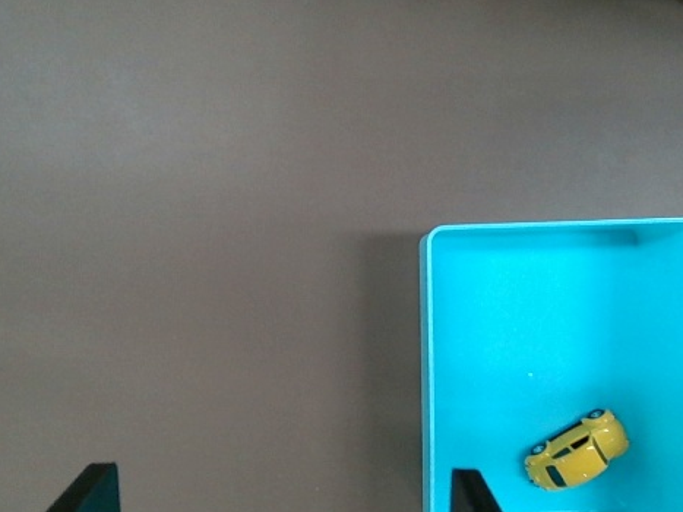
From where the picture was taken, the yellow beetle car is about 55.6 centimeters away.
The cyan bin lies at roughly 50.6 centimeters from the camera.
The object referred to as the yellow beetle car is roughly 10.3 centimeters long.
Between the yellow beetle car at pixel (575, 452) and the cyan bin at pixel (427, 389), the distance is 17.9 centimeters.
